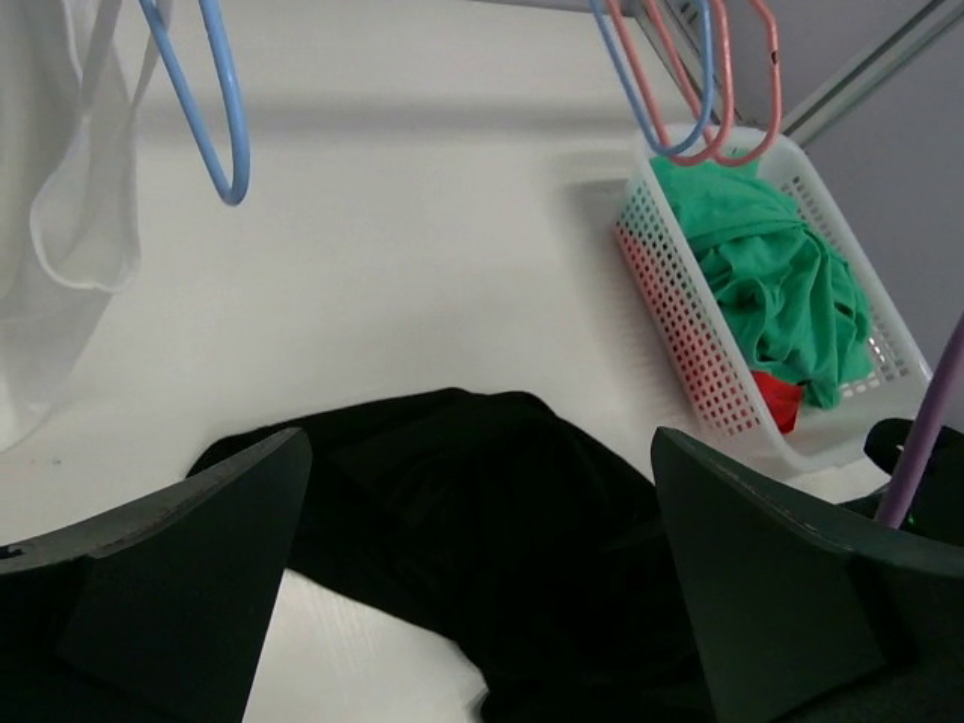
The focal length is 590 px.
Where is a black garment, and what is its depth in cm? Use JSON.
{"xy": [463, 512], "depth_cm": 43.4}
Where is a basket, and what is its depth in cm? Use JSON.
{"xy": [738, 425], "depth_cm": 51.7}
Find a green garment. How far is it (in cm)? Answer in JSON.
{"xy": [791, 300], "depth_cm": 52.7}
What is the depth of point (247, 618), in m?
0.11
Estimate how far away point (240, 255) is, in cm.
46.0
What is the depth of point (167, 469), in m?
0.38
